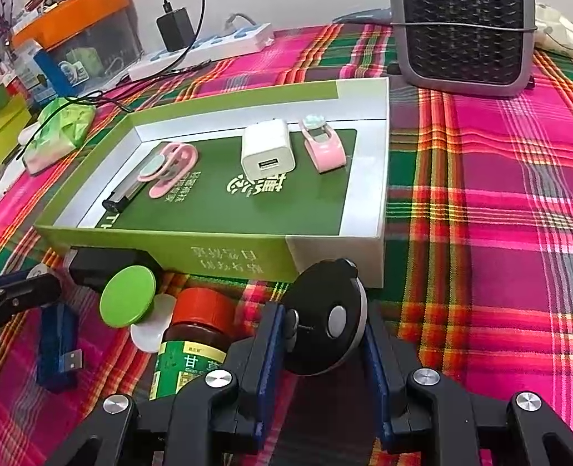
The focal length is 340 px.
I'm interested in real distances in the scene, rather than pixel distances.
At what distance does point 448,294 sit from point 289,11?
64.2 cm

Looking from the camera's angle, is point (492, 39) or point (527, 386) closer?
point (527, 386)

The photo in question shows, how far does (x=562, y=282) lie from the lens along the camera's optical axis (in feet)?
0.396

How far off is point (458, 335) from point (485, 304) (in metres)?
0.020

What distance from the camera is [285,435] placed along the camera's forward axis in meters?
0.117

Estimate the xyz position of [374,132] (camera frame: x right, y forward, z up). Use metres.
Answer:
(0.061, 0.226, 0.070)

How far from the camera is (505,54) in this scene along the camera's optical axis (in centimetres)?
19.3

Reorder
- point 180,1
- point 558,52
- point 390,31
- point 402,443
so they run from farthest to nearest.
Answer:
point 180,1 → point 390,31 → point 558,52 → point 402,443

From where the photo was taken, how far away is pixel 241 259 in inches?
6.12

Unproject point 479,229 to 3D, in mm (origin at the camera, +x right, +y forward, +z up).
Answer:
(98, 154, 1)

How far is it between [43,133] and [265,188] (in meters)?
0.350

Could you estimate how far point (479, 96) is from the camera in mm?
238

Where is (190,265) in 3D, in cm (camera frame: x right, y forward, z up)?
(-5.0, 17.2, -1.7)

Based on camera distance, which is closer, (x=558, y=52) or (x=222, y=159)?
(x=222, y=159)

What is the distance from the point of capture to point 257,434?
0.225 ft

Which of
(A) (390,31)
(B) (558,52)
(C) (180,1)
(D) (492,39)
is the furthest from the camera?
(C) (180,1)

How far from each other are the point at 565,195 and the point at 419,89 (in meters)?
0.154

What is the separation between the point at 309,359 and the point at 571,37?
0.465 m

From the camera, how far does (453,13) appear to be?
0.629 ft

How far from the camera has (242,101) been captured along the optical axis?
254 mm

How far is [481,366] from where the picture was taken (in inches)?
4.38

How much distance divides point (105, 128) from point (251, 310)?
0.364 metres

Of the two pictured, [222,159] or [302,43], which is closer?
[222,159]
